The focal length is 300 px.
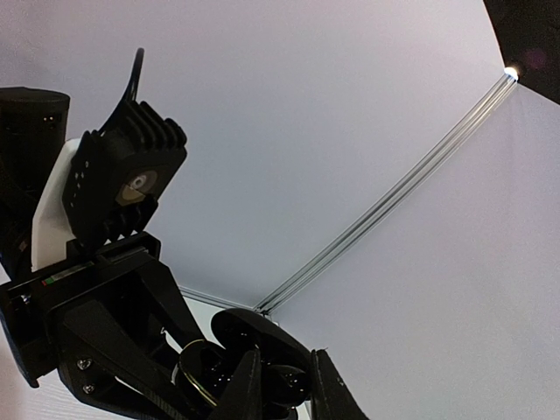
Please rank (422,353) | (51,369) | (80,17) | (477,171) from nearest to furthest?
(51,369) → (80,17) → (422,353) → (477,171)

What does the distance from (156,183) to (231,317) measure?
6.1cm

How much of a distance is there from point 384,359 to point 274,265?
1.175 ft

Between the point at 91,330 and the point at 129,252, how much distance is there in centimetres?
6.3

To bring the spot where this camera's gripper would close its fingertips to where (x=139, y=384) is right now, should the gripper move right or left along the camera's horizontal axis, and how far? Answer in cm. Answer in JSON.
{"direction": "left", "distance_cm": 5.7}

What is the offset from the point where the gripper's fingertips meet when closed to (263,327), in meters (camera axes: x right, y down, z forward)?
(-0.008, -0.006, 0.019)

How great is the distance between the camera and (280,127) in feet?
1.703

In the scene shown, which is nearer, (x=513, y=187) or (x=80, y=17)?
(x=80, y=17)

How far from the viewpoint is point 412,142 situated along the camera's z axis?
63.1cm

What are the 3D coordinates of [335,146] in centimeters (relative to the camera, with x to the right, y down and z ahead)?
(10.8, -12.4, 58.0)

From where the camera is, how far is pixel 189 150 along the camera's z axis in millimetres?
493

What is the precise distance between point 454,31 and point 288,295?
0.777 metres

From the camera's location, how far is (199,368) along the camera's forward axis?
0.328 ft

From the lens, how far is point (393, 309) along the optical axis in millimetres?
596

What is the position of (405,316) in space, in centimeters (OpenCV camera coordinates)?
(26.3, 22.8, 57.0)

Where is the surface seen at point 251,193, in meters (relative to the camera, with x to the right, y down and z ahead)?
(-0.060, -0.030, 0.596)

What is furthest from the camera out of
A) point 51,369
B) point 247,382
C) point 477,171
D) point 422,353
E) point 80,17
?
point 477,171

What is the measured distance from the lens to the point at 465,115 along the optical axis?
62.0 centimetres

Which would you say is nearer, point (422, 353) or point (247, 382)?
point (247, 382)

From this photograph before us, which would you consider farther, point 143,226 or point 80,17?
point 80,17

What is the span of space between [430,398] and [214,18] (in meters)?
0.749

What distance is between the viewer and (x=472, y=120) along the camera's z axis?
2.021 ft

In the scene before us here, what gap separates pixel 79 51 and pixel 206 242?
46.0 cm

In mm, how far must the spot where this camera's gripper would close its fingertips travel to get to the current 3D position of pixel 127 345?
65

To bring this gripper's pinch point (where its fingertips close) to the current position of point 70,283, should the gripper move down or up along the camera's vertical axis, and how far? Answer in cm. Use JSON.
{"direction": "up", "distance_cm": 1.9}

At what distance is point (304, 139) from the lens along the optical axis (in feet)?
1.804

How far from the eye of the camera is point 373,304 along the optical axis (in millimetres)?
637
